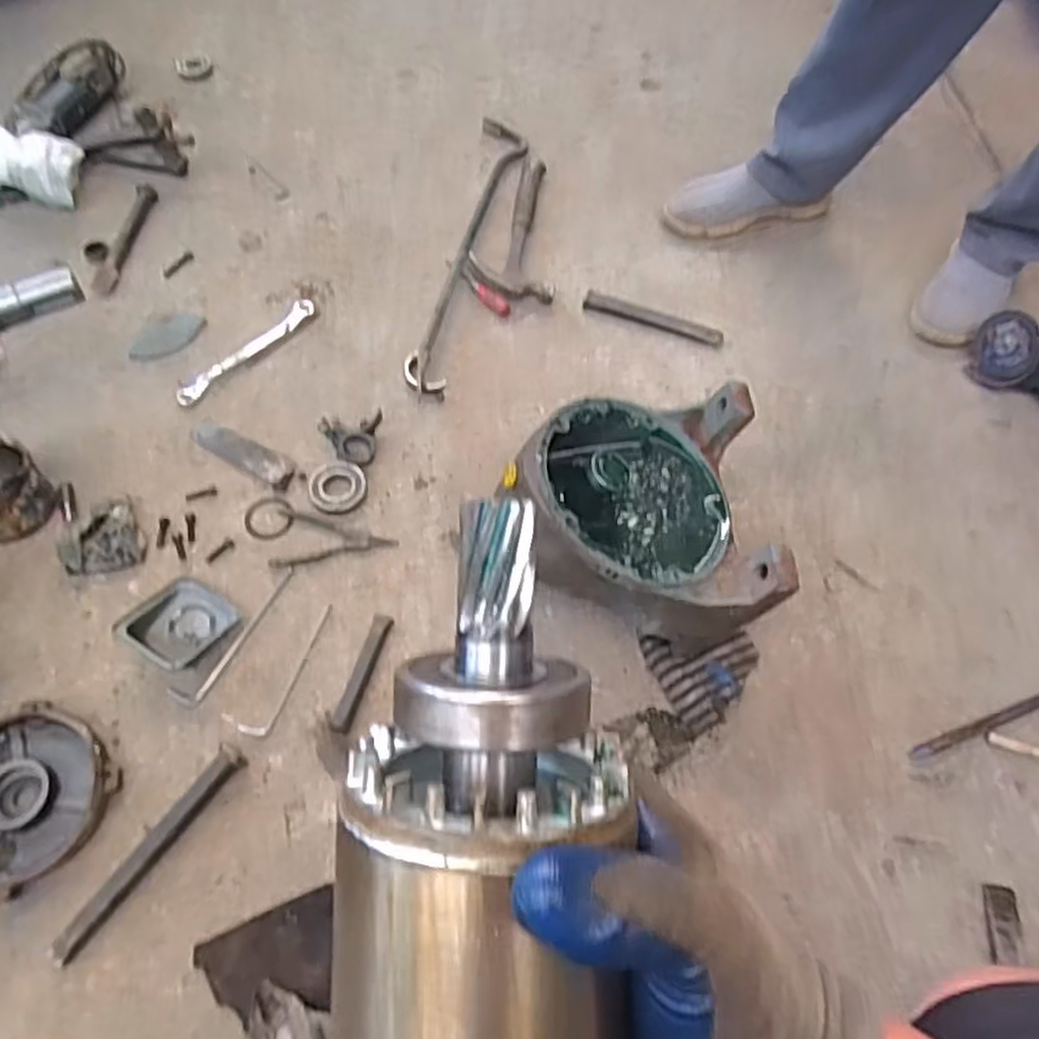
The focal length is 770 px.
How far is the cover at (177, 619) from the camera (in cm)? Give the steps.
Edge pixels: (143, 655), (216, 590)
Real span ~ 10.7 cm
Span in pixels = sqrt((216 - 143)**2 + (655 - 590)**2) = 98 px
Distance = focal length * real span / span in pixels = 770 * 10.7 / 98 = 84.1 cm
